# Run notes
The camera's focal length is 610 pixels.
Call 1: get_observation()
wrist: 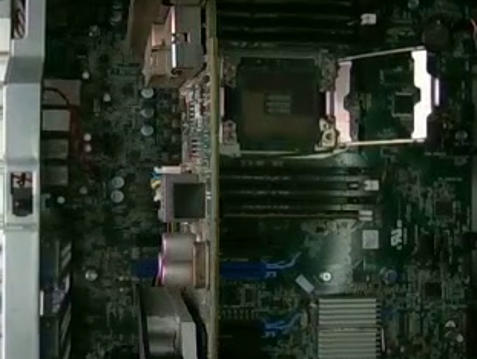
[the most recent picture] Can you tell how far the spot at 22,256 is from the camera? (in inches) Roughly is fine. 10
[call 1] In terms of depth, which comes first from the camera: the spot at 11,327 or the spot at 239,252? spot at 11,327
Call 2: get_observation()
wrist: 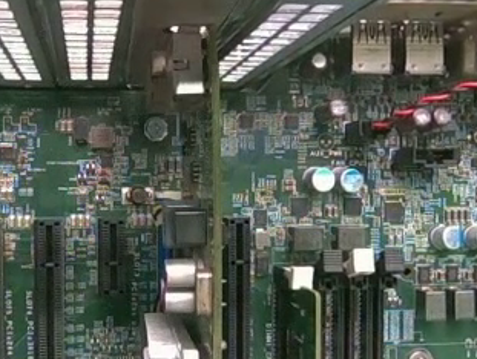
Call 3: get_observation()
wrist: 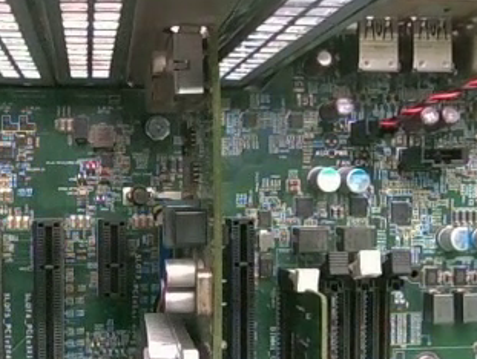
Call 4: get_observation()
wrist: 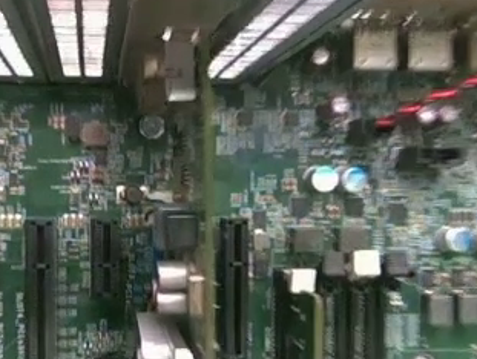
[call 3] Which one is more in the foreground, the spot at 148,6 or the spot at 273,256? spot at 148,6
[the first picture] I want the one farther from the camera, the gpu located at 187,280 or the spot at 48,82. spot at 48,82
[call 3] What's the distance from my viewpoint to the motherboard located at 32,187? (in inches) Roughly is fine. 7
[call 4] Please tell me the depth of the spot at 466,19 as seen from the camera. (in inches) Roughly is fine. 8
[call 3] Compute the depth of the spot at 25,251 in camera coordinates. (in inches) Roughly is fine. 7
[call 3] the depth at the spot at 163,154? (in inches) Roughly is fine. 8
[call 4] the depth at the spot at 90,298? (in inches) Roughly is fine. 7
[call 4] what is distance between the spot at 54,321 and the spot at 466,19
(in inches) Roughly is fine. 6
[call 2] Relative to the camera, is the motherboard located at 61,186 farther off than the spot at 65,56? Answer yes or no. yes
